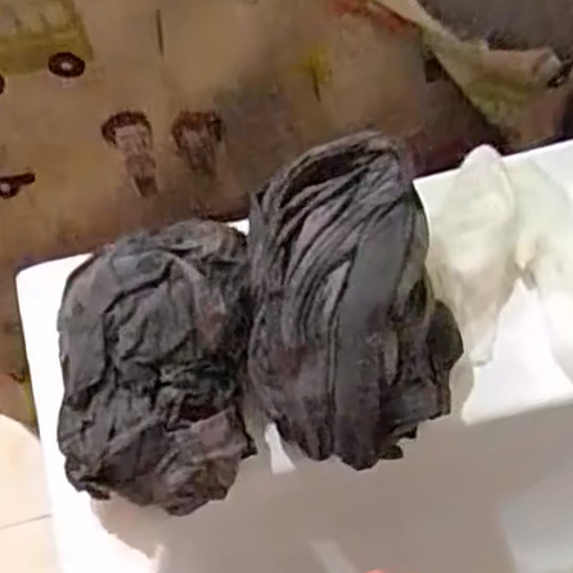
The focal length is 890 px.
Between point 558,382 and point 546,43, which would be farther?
point 546,43

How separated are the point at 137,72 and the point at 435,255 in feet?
0.71

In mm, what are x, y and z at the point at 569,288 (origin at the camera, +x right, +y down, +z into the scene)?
(158, 2, 501)

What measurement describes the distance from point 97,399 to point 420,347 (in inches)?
6.21

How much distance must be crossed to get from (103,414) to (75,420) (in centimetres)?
1.4

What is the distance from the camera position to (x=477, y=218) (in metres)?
0.50

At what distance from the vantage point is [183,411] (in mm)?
424

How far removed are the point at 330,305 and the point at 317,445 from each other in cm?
7.2

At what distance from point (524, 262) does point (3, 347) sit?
18.47 inches

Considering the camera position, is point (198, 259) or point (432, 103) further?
point (432, 103)

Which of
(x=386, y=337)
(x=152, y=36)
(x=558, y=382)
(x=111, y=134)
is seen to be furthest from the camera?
(x=111, y=134)

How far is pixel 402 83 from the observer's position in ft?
1.96

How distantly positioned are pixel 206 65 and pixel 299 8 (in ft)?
0.22

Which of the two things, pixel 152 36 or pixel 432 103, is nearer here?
pixel 152 36

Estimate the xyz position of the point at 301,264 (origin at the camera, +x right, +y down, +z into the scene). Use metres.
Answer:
(0.007, -0.010, 0.430)

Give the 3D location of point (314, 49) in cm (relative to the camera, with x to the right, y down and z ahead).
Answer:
(1.7, -14.3, 56.0)

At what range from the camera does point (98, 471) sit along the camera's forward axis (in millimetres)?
411

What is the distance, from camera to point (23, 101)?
56.0 cm

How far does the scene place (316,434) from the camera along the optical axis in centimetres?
43.3

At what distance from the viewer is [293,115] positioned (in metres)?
0.61

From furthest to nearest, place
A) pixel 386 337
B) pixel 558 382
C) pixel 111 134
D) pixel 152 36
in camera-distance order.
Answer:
pixel 111 134
pixel 152 36
pixel 558 382
pixel 386 337

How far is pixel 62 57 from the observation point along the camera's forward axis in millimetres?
536

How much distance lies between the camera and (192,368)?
425 millimetres
